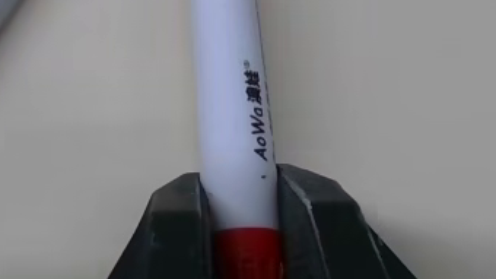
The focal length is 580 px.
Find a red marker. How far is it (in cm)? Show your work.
Position in the image: (235, 124)
Opposite edges: (200, 147), (272, 141)
Size in pixels = √((272 − 200)² + (147 − 141)²) = 72 px
True size ≈ 1.2 cm
Depth = focal length × true size ÷ size in pixels = 580 × 1.2 ÷ 72 = 9.7 cm
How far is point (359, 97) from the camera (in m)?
0.133
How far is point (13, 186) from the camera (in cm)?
11.9
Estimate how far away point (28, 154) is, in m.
0.123
